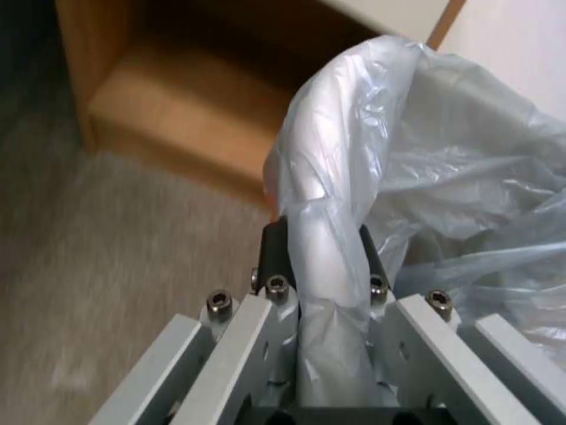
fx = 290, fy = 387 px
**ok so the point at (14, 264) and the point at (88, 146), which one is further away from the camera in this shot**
The point at (88, 146), I'd say.

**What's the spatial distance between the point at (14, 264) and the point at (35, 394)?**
That's roughly 12.2 cm.

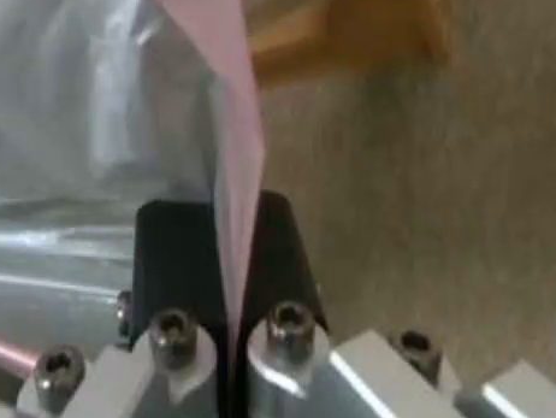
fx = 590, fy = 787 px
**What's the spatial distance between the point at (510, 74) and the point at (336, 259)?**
That's roughly 19.1 cm.

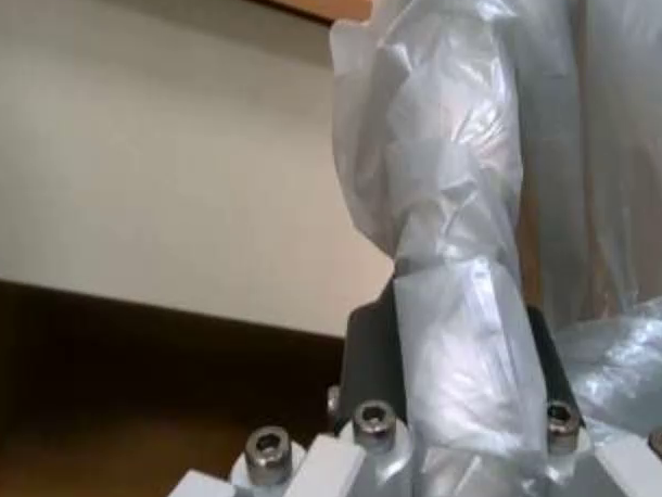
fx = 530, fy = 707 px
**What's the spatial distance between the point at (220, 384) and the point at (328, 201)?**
That's roughly 38.6 cm.

